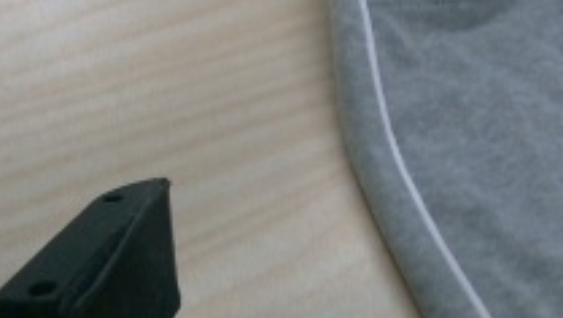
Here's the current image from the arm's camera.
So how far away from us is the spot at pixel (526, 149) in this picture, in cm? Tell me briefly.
I'd say 17.2 centimetres.

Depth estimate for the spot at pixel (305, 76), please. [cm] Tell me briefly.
Maybe 17.8 centimetres.

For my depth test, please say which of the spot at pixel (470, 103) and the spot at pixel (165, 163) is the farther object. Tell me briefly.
The spot at pixel (470, 103) is the more distant one.

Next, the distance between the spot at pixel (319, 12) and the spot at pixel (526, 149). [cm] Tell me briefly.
That's roughly 8.1 centimetres.

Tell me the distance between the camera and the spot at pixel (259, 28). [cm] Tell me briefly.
18.8 centimetres or so.

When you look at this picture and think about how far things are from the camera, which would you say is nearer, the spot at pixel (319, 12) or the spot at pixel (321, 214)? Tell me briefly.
Pretty sure it's the spot at pixel (321, 214).

